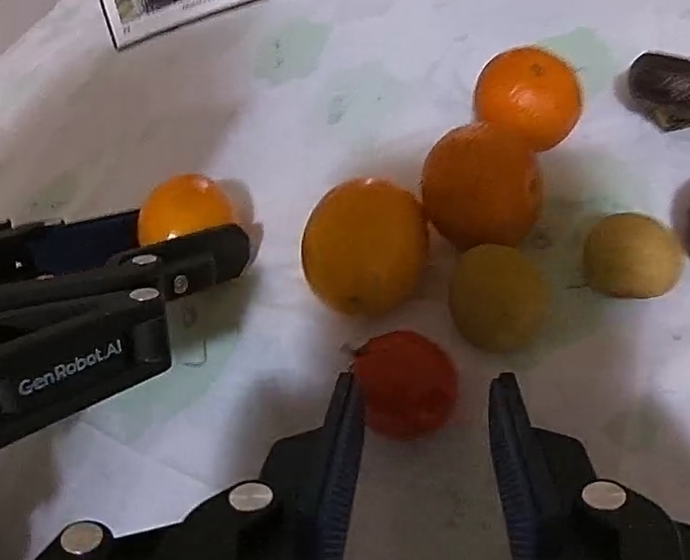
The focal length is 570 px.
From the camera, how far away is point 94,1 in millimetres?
572

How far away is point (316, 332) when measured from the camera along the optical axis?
0.173m

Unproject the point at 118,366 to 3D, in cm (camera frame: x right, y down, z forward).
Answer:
(-4.9, 1.9, 11.5)

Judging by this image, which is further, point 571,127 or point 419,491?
point 571,127

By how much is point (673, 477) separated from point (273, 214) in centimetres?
16.4

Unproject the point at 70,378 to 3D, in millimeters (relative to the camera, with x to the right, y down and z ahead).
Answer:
(-57, 21, 106)

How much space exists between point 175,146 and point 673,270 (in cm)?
23.6

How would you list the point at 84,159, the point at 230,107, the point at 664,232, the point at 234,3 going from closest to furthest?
1. the point at 664,232
2. the point at 230,107
3. the point at 84,159
4. the point at 234,3

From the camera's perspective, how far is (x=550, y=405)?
0.135 meters

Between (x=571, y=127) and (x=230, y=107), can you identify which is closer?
(x=571, y=127)

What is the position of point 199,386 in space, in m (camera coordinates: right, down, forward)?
(-0.047, 0.034, 0.175)

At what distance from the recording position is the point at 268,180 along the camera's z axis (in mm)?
230

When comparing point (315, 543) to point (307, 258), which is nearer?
point (315, 543)

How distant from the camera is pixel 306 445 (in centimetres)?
9.8

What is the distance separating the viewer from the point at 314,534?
7.8 centimetres

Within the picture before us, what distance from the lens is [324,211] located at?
159mm

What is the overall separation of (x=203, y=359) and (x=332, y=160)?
9.6cm

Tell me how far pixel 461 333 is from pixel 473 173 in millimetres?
44

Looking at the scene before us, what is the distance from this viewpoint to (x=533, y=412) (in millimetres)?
136

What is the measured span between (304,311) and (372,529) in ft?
0.242

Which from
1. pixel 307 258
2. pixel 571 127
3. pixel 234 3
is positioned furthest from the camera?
pixel 234 3

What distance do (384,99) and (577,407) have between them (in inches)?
6.44

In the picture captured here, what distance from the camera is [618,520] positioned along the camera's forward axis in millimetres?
68
